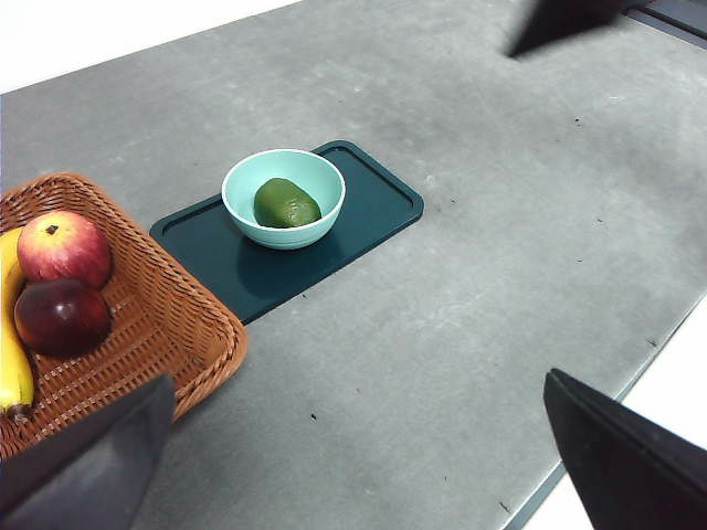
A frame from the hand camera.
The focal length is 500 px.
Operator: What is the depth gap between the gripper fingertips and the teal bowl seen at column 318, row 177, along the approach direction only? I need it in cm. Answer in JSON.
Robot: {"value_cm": 41.4}
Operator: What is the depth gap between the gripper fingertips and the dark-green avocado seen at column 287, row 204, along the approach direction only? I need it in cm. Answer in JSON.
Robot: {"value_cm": 37.3}
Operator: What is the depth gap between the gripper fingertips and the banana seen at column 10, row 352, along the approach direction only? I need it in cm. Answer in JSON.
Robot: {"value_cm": 23.0}
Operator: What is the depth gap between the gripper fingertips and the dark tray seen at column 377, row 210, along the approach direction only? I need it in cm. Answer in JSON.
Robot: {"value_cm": 43.7}
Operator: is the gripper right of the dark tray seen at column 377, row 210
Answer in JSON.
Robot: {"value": false}
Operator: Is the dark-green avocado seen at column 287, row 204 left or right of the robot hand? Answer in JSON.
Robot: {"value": "left"}
